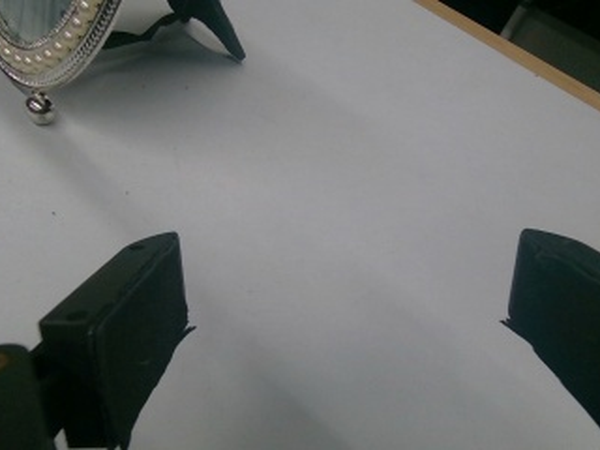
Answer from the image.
(1) camera to the point at <449, 415> distance pls
(A) 0.540 meters (B) 1.036 meters (C) 0.146 meters (D) 0.281 meters
Solution: C
(2) Range to the point at <274, 321>?
(A) 0.153 meters (B) 0.405 meters (C) 0.249 meters
Solution: A
(3) How much is the distance from the point at <0, 100> to the point at <8, 338>?
(A) 0.498 meters (B) 0.118 meters (C) 1.023 meters (D) 0.242 meters
Solution: B
